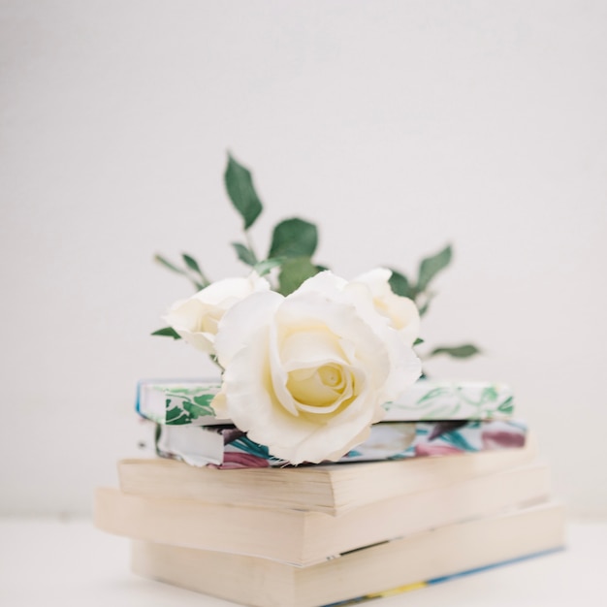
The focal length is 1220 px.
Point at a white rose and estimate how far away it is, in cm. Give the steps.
Location: (310, 368)
Edge pixels: (213, 401), (409, 347)
Apparent size = √((409 − 213)² + (401 − 347)²) = 203 px
True size ≈ 8.7 cm
Depth = focal length × true size ÷ apparent size = 1220 × 8.7 ÷ 203 = 52.3 cm
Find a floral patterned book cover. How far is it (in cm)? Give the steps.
Location: (403, 408)
Edge pixels: (136, 405), (511, 402)
Apparent size = √((511 − 136)² + (405 − 402)²) = 375 px
True size ≈ 18.6 cm
Depth = focal length × true size ÷ apparent size = 1220 × 18.6 ÷ 375 = 60.5 cm
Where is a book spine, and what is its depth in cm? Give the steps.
Location: (374, 449)
Edge pixels: (156, 449), (526, 434)
Apparent size = √((526 − 156)² + (449 − 434)²) = 370 px
True size ≈ 18.3 cm
Depth = focal length × true size ÷ apparent size = 1220 × 18.3 ÷ 370 = 60.3 cm
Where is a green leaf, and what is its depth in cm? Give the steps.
Location: (242, 192)
Edge pixels: (229, 154), (252, 224)
Apparent size = √((252 − 229)² + (224 − 154)²) = 74 px
True size ≈ 4.0 cm
Depth = focal length × true size ÷ apparent size = 1220 × 4.0 ÷ 74 = 65.9 cm
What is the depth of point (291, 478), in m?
0.548
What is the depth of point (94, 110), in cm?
88.8
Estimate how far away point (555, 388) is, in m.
0.871
